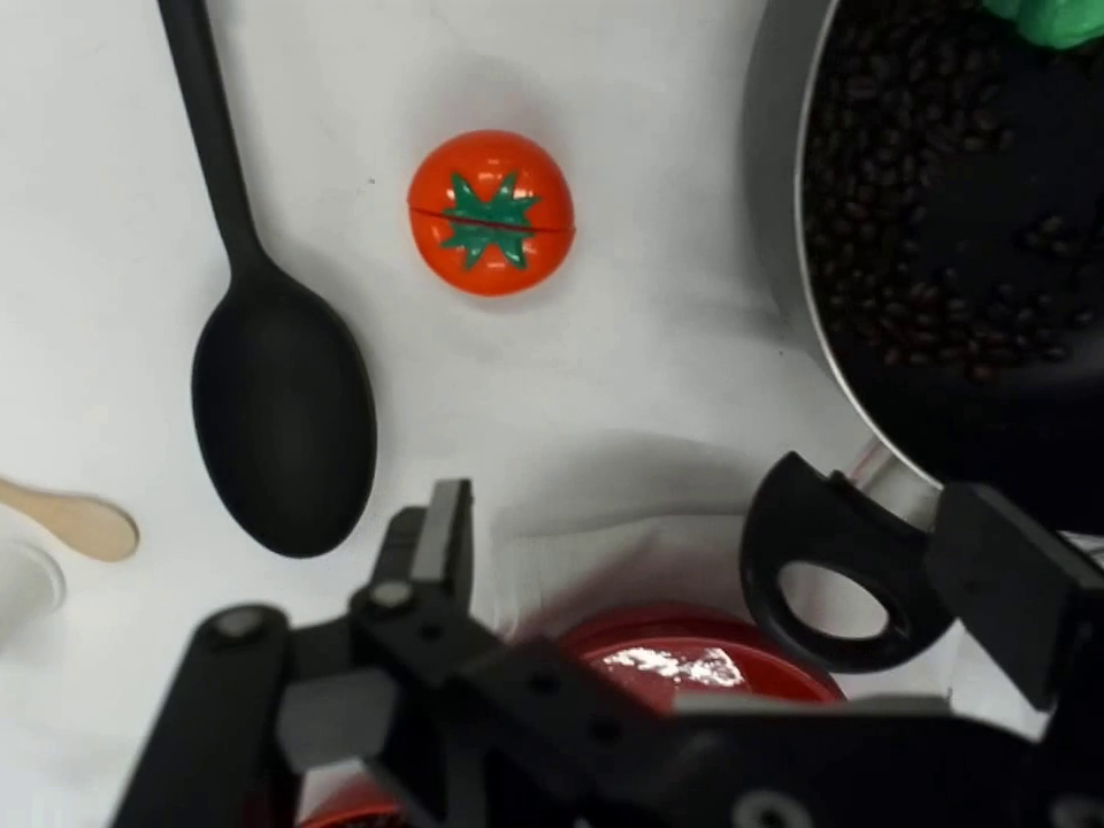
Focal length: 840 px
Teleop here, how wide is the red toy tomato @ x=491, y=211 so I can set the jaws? Approx. 5.5cm
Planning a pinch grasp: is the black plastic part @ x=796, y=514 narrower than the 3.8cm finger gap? Nope
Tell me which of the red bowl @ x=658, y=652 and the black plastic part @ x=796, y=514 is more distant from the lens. The red bowl
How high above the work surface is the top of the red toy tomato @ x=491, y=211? Approx. 5.0cm
